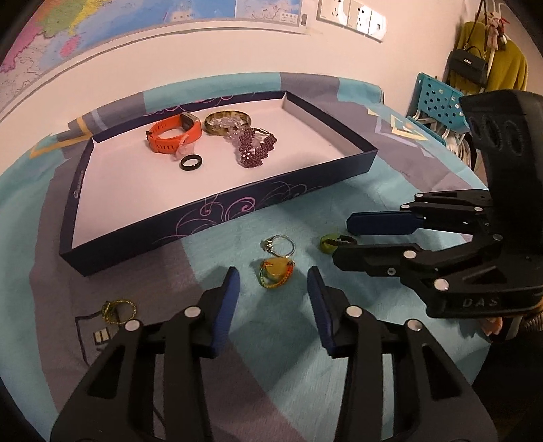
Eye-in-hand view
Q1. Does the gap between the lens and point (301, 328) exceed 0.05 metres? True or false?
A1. true

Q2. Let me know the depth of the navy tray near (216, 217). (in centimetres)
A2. approximately 14.3 centimetres

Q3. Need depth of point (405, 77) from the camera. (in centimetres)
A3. approximately 51.9 centimetres

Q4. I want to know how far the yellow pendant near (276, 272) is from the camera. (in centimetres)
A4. approximately 12.4 centimetres

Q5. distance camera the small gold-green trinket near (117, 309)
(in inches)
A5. approximately 3.9 inches

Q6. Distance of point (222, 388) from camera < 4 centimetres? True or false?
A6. false

